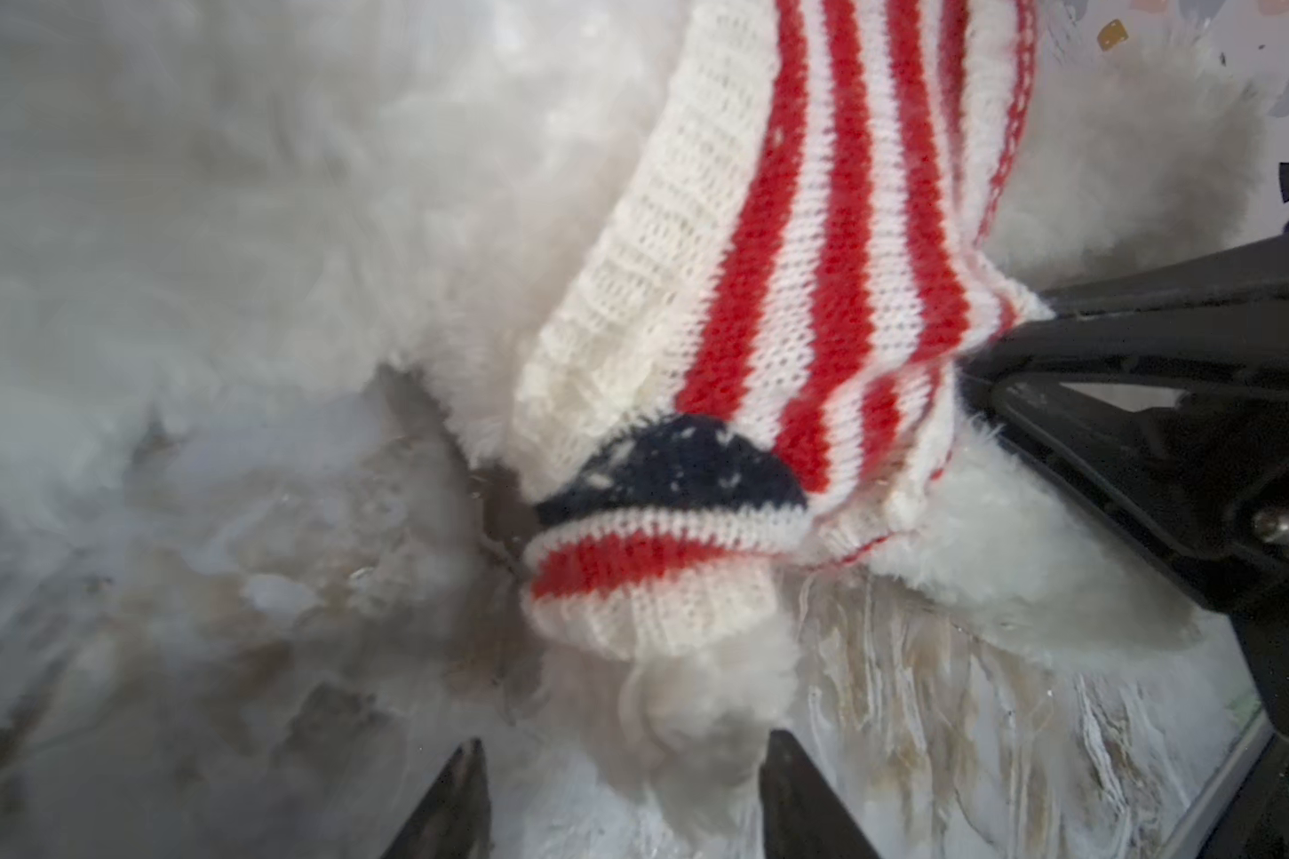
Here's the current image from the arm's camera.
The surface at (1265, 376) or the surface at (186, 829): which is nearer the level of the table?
the surface at (186, 829)
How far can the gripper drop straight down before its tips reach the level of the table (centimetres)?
4.5 cm
